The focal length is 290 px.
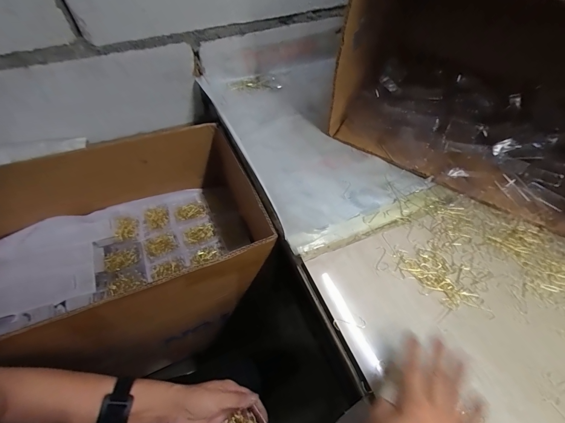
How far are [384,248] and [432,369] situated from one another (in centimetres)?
18.6

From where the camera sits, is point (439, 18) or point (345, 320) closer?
point (345, 320)

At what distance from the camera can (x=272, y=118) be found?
61.5 cm

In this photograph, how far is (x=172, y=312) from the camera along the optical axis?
1.705 feet

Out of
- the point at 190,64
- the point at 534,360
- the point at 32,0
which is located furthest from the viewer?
the point at 190,64

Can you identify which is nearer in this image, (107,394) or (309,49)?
(107,394)

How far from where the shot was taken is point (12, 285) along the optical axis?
0.573 m

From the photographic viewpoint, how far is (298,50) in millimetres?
698

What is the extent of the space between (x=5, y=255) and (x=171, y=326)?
1.237 ft

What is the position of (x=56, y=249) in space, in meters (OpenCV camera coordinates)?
(-0.478, 0.080, 0.622)

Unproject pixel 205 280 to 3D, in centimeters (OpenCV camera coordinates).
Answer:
(-12.3, 10.9, 46.8)

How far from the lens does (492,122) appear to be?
57.3cm

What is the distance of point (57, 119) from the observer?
0.622m

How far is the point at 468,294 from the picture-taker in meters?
0.416

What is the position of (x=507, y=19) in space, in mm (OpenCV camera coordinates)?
(541, -462, 707)

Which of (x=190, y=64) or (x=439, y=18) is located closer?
(x=190, y=64)

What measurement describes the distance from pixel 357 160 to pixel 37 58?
60.9 centimetres

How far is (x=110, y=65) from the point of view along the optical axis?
0.574 meters

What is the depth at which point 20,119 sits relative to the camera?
0.598m

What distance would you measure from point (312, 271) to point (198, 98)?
507mm

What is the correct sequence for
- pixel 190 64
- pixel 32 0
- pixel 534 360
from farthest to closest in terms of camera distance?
pixel 190 64 → pixel 32 0 → pixel 534 360

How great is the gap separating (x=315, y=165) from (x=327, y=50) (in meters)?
0.347

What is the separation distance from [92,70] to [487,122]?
77.7 cm
